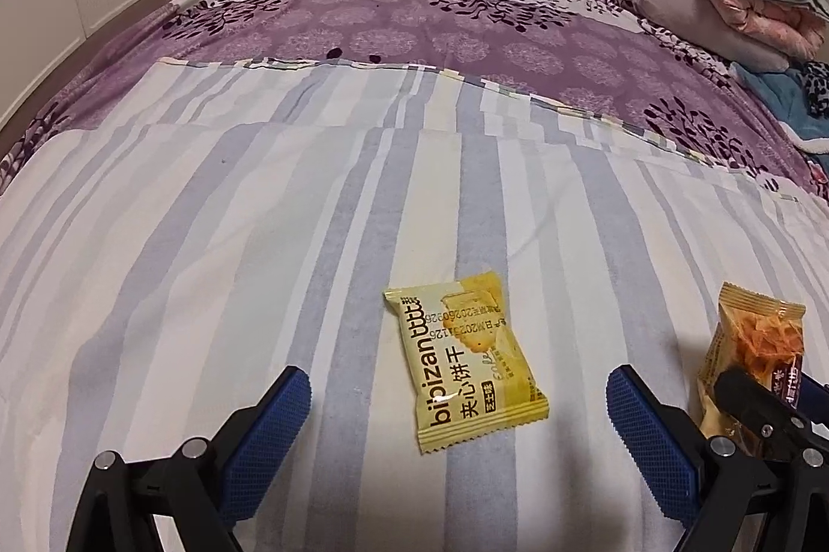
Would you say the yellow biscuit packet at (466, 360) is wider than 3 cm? Yes.
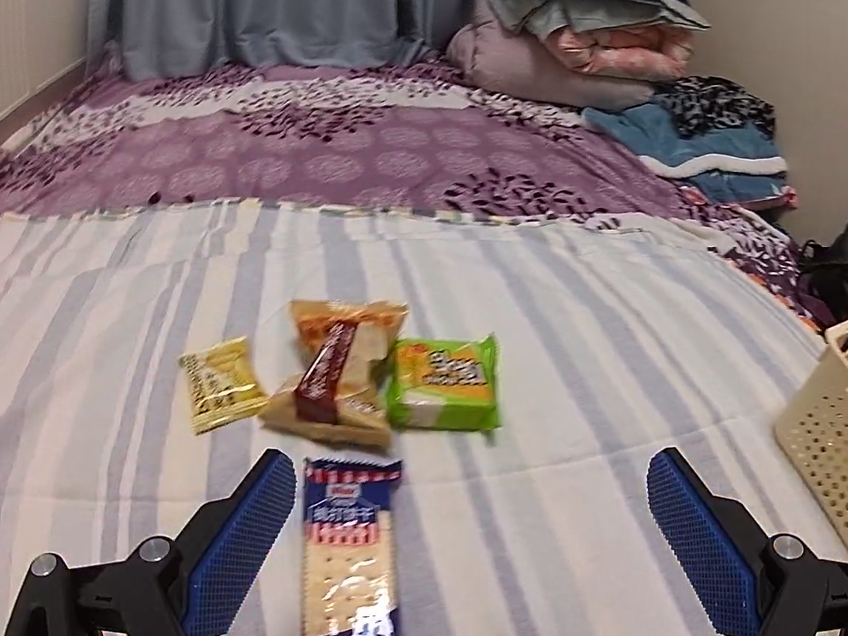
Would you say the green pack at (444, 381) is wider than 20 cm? No.
